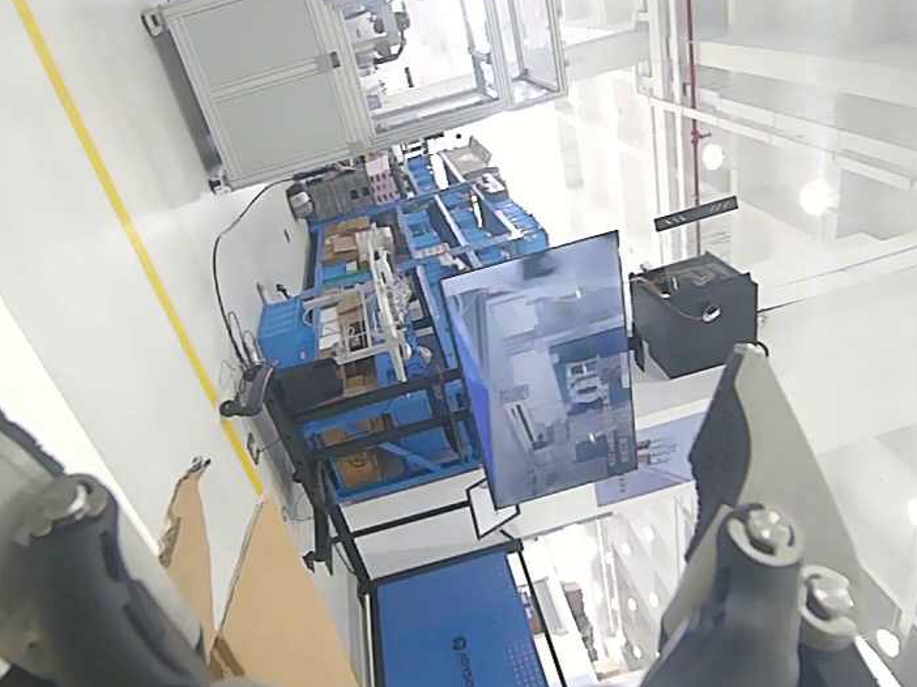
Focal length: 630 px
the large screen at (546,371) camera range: 295.3 centimetres.
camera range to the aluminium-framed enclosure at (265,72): 304.1 centimetres.
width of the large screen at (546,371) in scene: 78.5 centimetres.
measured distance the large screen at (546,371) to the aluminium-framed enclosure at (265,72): 199.1 centimetres.
